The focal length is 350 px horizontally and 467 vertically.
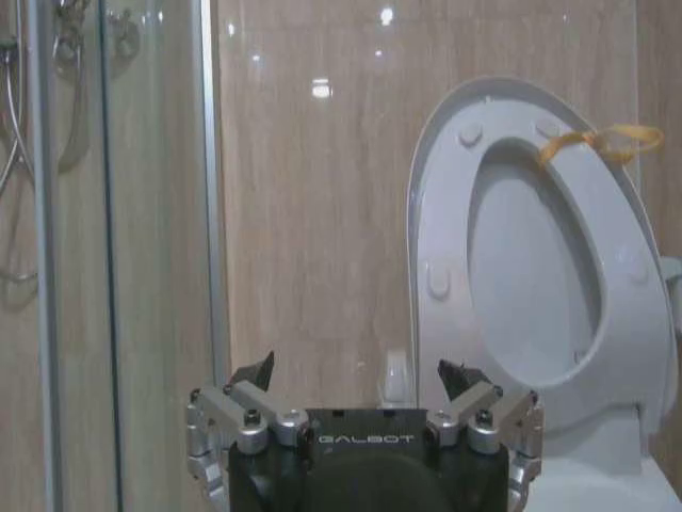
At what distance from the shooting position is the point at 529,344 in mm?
578

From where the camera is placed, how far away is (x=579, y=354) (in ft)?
1.814

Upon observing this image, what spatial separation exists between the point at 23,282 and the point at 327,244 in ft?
2.583

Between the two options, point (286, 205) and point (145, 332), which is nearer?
point (145, 332)

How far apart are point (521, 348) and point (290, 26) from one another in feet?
2.577

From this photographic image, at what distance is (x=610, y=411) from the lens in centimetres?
51.0

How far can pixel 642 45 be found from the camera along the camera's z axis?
34.68 inches

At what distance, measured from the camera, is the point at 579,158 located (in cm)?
57.0

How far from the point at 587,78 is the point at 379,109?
21.67 inches

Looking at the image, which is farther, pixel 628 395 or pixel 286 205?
pixel 286 205

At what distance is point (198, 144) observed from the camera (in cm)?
83.2

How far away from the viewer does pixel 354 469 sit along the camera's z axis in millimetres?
108

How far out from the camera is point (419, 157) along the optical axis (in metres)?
0.596

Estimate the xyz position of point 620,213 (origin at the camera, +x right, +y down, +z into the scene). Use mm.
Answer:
(441, -58, 541)

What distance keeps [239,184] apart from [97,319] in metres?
0.471

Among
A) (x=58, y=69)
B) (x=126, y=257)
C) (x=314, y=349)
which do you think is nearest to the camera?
(x=58, y=69)

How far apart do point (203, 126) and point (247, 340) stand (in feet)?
1.342

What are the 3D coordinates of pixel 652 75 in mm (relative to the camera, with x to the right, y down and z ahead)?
(775, -351, 853)

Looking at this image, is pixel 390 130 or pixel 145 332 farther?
pixel 390 130

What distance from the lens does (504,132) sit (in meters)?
0.594

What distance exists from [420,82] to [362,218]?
30.5cm

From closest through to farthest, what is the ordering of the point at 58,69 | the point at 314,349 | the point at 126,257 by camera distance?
the point at 58,69 → the point at 126,257 → the point at 314,349

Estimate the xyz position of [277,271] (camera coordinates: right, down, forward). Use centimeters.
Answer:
(-16.5, 1.7, 86.9)
